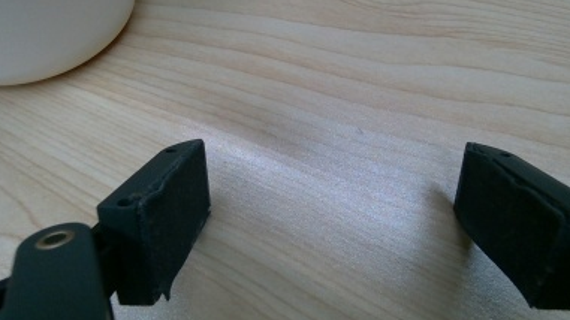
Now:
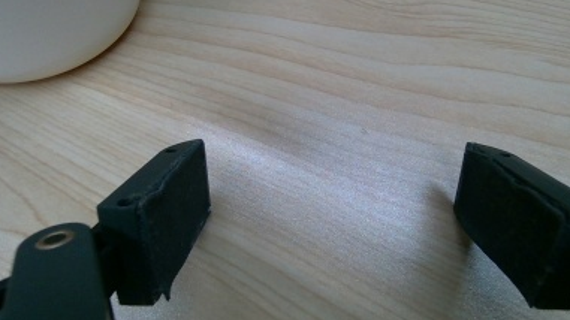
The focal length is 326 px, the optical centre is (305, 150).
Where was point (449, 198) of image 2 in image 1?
[447, 198]
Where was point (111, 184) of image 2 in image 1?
[107, 187]
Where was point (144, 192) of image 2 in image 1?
on the gripper
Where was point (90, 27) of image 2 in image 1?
[84, 29]
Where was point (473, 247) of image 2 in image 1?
[471, 247]
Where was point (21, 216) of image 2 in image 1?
[16, 219]
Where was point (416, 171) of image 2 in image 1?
[412, 171]
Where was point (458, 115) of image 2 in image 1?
[454, 115]
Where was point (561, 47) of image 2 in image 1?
[557, 45]
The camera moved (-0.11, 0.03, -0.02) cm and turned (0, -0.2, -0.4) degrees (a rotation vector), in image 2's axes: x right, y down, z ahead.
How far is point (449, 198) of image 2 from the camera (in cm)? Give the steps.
Same point in image 1: (447, 198)
Lens distortion: small
Corrected for the turn = (447, 198) rotated by (0, 0.2, 0.4) degrees = (448, 199)
Disparity in x = 448 − 449 = -1 px, too small to triangulate
Depth by eye ≈ 10.6 cm
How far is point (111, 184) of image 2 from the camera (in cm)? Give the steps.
Same point in image 1: (107, 187)
Lens distortion: small
Corrected for the turn = (107, 187) rotated by (0, 0.2, 0.4) degrees = (108, 186)
Disparity in x = 108 − 111 = -3 px, too small to triangulate
Depth by eye ≈ 10.6 cm
